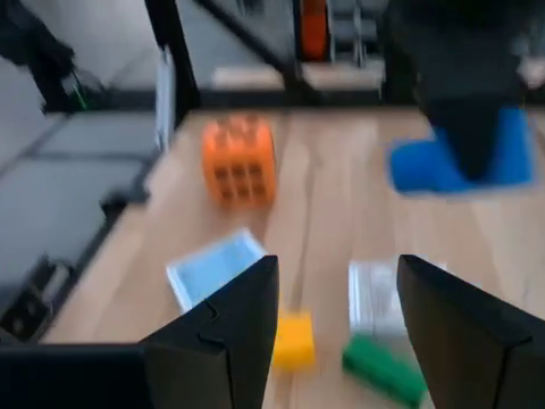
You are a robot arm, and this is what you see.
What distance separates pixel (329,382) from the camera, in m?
Close to 0.282 metres.
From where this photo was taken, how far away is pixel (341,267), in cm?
36.5 centimetres from the camera.
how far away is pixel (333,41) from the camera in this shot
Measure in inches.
The camera is 81.6 inches from pixel (333,41).
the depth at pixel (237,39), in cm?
The depth is 55.9 centimetres.
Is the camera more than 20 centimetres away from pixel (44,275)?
Yes.
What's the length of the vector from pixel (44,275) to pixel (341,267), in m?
About 0.286 metres, straight-line.
